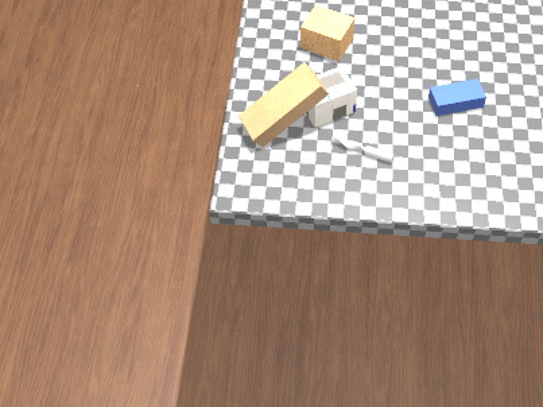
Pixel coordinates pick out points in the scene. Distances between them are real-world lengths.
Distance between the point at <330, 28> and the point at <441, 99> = 7.3 in
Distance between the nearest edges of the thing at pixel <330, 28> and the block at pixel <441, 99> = 5.4 in
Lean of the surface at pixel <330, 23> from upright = 90 deg
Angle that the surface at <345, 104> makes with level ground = 90 deg
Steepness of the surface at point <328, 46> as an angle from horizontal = 90 deg
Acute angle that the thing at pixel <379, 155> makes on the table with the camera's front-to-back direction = 65 deg
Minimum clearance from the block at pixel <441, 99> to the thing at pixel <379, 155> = 3.7 in
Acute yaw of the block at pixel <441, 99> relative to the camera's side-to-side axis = 12 deg
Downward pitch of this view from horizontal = 56 deg
